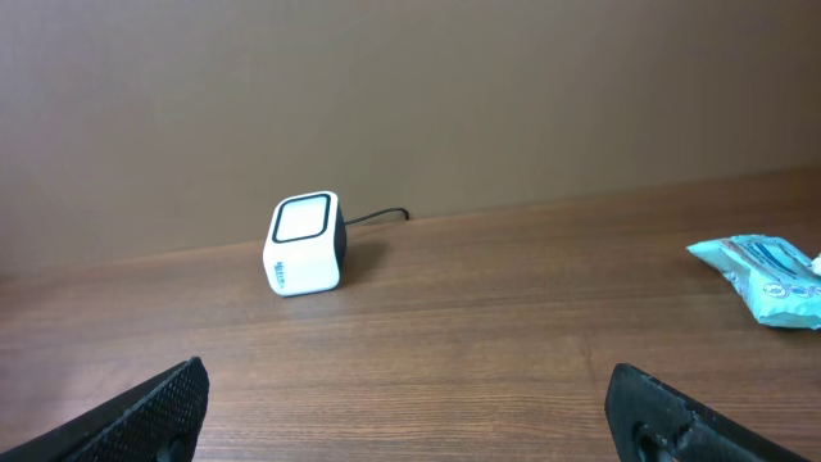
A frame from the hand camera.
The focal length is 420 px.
Distance, please: fingertips to the green packet. Round it.
=> Roughly 0.38 m.
